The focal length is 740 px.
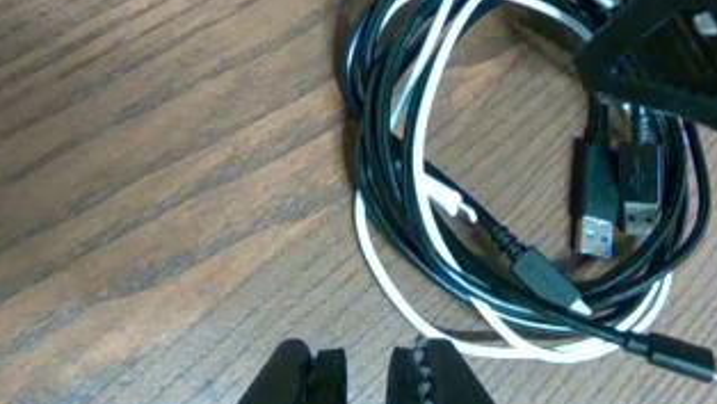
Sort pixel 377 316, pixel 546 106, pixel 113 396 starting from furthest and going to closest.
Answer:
pixel 546 106 → pixel 377 316 → pixel 113 396

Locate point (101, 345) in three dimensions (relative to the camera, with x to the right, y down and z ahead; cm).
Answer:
(-7.0, 3.9, 20.9)

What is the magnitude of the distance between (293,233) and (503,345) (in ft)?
0.255

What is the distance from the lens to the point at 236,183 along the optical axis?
0.228 metres

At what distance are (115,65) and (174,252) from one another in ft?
0.195

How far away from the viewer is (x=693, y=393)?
265 millimetres

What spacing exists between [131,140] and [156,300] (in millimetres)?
47

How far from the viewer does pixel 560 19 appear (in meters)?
0.251

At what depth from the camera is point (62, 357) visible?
0.205 m

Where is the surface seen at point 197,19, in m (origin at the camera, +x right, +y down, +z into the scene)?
(-0.051, -0.059, 0.233)

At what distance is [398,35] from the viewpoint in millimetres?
235

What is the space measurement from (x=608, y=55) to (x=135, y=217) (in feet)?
0.477

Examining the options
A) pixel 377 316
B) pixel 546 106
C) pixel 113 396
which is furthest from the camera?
pixel 546 106

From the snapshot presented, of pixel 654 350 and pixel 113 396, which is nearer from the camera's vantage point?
pixel 113 396

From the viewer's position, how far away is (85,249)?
0.211 m

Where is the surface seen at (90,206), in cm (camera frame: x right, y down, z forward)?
(-7.6, 0.1, 21.4)

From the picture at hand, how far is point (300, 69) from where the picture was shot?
0.241 metres

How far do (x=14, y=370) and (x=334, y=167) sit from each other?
0.106m

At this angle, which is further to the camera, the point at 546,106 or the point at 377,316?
the point at 546,106

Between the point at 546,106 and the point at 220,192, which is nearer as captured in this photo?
the point at 220,192

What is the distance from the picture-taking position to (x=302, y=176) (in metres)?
0.235

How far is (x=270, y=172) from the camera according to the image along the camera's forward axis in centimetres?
23.2
